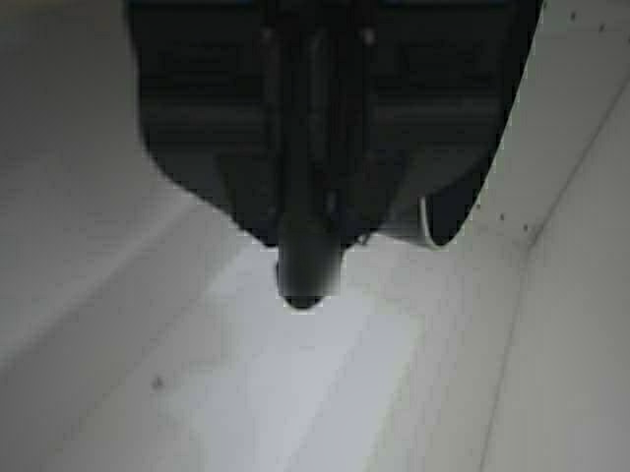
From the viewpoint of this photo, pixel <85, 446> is 0.405 m away.
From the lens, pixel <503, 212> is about 0.752 m away.
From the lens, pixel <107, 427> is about 0.413 m away.
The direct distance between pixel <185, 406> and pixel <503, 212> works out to 0.475 m.
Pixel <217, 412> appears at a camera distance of 0.449 m.
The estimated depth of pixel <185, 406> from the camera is 0.443 m.
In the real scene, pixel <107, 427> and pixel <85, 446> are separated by 0.018 m, point to point.
